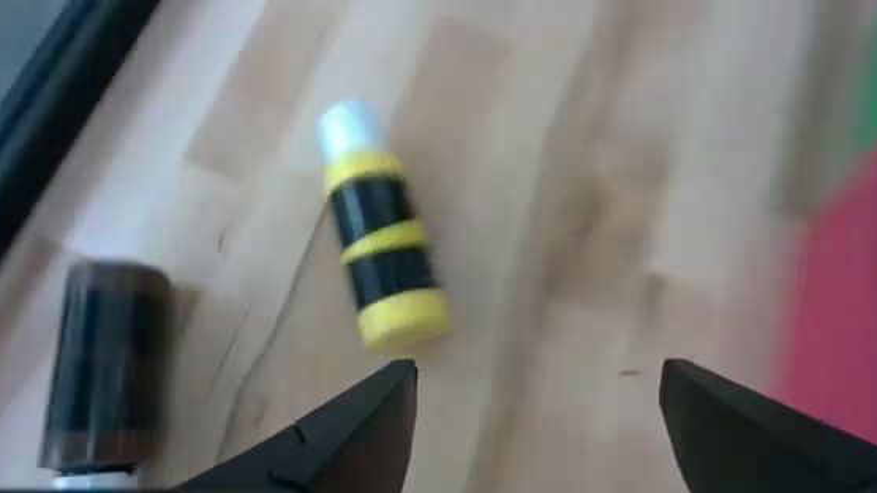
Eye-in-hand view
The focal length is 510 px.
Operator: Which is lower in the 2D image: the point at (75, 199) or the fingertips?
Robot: the fingertips
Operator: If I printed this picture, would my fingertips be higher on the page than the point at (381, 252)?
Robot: no
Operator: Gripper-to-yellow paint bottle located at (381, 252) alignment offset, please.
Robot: left: 2.1 inches, up: 0.1 inches
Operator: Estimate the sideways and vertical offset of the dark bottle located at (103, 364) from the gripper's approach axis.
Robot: left: 6.1 inches, down: 1.4 inches
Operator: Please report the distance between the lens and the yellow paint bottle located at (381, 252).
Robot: roughly 7.7 inches
